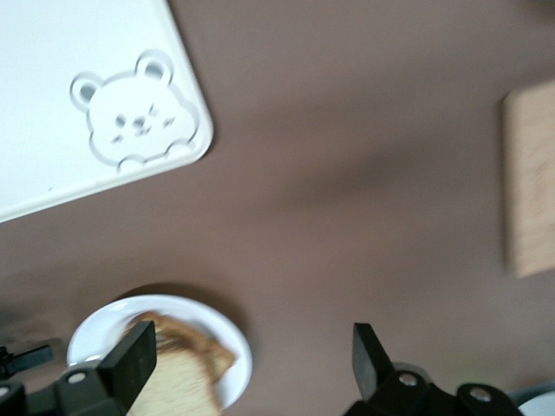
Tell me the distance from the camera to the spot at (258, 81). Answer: roughly 13.5 inches
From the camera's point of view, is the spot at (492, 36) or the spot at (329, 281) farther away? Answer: the spot at (329, 281)
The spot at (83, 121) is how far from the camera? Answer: roughly 13.4 inches
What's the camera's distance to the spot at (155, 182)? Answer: roughly 14.7 inches
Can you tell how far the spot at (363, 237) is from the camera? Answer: roughly 16.4 inches
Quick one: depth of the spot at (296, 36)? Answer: roughly 13.0 inches
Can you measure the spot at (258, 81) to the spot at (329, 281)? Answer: roughly 10.1 inches
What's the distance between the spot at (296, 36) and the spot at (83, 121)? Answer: roughly 9.1 inches
